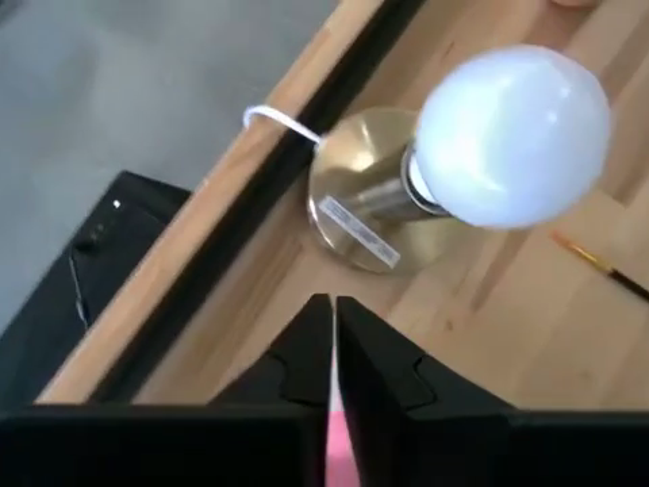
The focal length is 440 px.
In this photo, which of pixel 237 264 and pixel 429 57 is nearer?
pixel 237 264

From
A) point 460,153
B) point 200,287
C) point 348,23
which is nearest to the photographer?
point 460,153

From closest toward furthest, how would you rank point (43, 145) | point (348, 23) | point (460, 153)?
point (460, 153) < point (348, 23) < point (43, 145)

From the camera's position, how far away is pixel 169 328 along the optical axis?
244 mm

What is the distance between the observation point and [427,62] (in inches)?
11.32

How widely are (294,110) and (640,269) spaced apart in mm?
237

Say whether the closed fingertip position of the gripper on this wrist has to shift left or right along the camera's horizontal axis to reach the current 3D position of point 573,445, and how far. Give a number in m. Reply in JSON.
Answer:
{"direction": "right", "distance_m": 0.018}

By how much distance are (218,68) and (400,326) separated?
1037 mm

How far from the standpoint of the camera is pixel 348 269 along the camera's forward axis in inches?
10.57

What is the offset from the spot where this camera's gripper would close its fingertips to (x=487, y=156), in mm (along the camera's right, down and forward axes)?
(46, -46, 24)

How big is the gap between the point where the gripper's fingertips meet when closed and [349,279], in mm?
159

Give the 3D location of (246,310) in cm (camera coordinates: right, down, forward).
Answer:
(-4.7, 4.0, 26.0)

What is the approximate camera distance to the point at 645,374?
0.913 feet

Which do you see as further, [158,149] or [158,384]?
[158,149]

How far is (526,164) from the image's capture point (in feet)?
0.44

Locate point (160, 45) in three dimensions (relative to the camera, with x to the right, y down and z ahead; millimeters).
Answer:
(-429, -517, 1114)

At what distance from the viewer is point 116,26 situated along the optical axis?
1.11 meters

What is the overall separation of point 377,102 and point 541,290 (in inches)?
6.11

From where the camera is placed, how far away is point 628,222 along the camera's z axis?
288 mm

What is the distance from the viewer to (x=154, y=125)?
3.572ft

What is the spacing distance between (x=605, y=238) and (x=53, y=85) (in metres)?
1.25

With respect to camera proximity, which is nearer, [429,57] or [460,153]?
[460,153]

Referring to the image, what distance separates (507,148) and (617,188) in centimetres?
20.7

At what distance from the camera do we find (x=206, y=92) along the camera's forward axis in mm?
1107

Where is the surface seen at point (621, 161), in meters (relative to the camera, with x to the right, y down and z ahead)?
(0.190, -0.052, 0.292)

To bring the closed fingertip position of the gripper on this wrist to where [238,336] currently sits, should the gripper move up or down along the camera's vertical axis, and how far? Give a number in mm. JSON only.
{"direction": "down", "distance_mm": 35}

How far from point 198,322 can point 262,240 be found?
0.06 m
